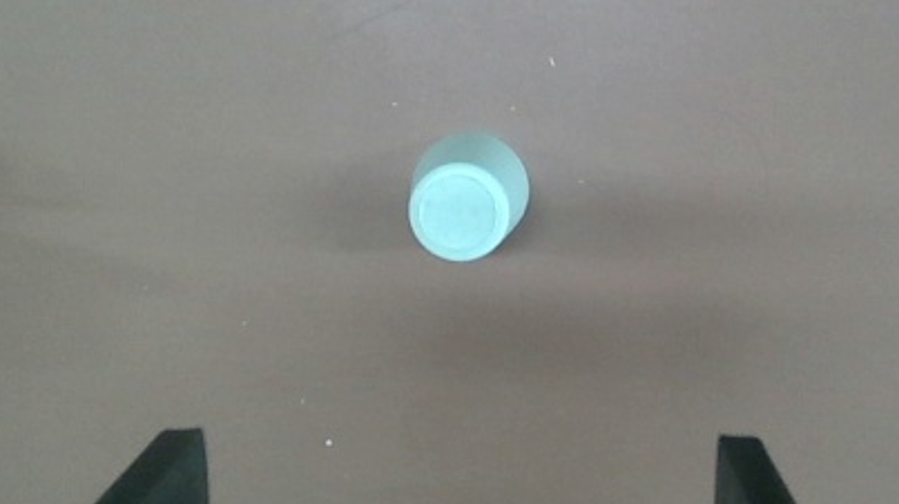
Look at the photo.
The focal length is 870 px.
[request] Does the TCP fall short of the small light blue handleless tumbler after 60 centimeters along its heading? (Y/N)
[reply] N
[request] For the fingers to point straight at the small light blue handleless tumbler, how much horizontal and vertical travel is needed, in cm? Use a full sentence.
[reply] The horizontal and vertical correction to target the small light blue handleless tumbler is 1.8 centimeters left and 0.0 centimeters up.
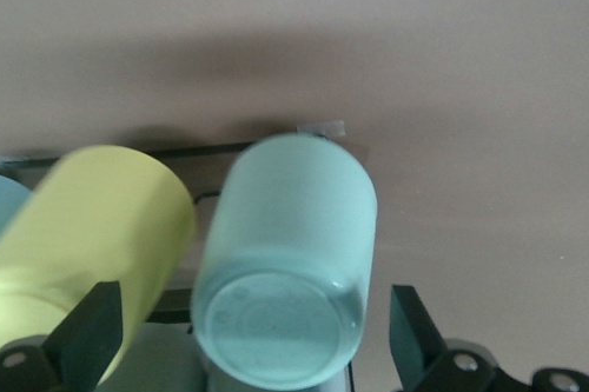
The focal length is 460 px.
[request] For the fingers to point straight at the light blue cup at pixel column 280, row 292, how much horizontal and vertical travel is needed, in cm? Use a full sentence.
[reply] The horizontal and vertical correction to target the light blue cup at pixel column 280, row 292 is 0.8 centimeters right and 1.1 centimeters up.
